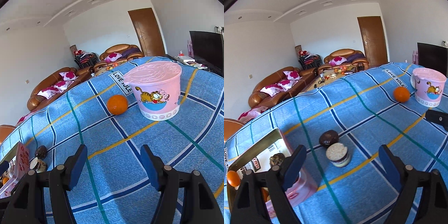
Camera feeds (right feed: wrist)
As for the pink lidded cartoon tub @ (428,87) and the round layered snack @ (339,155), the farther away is the pink lidded cartoon tub.
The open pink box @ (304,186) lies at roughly 4.0 inches from the camera.
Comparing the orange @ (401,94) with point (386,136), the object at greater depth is the orange @ (401,94).
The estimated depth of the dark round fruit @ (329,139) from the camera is 7.0 inches.
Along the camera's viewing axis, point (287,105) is 10.1 inches out.
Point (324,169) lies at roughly 6.0 inches from the camera.
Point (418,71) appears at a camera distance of 8.0 inches.
